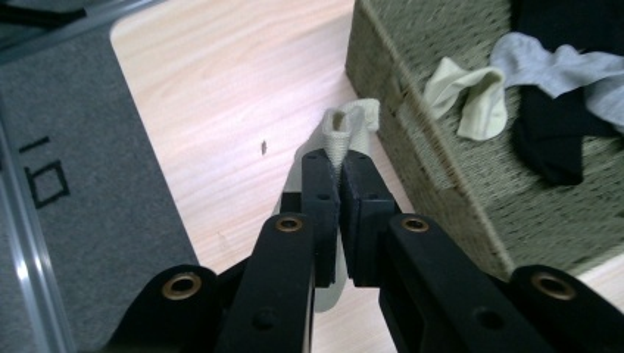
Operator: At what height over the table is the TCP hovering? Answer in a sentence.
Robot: The tool tip's height over the table is 234 millimeters.
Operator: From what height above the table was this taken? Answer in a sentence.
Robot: The camera is 344 millimeters above the table.
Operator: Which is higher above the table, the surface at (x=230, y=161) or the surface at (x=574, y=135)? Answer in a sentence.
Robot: The one that's higher is the surface at (x=574, y=135).
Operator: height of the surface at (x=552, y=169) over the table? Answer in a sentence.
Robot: Relative to the table, the height of the surface at (x=552, y=169) is 19 millimeters.
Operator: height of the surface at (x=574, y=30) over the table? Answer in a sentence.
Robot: The surface at (x=574, y=30) is 16 millimeters above the table.
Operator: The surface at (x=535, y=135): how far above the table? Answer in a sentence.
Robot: Measured up from the table, the surface at (x=535, y=135) is at 24 millimeters.
